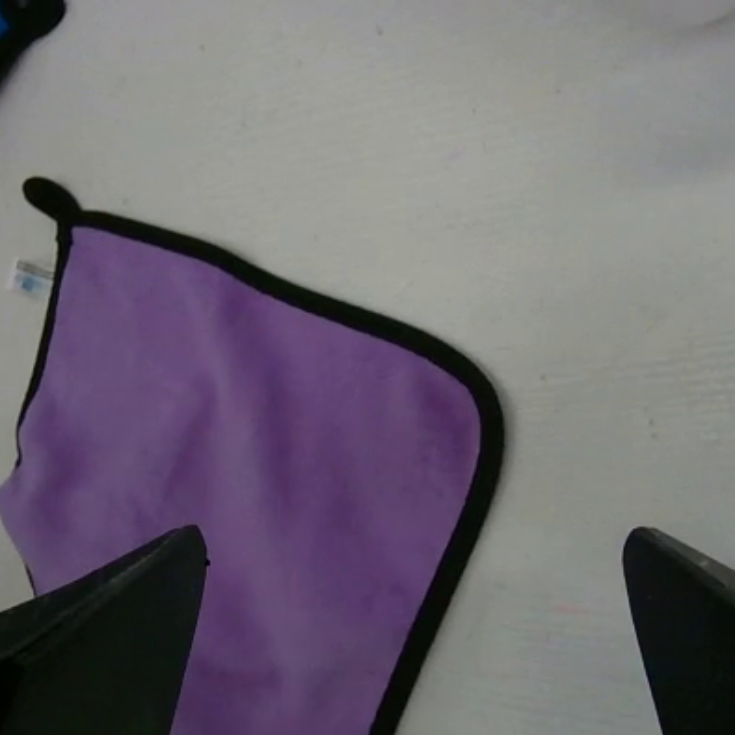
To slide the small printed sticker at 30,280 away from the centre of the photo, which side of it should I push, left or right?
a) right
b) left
a
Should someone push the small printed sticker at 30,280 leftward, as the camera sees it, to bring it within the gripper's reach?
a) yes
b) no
b
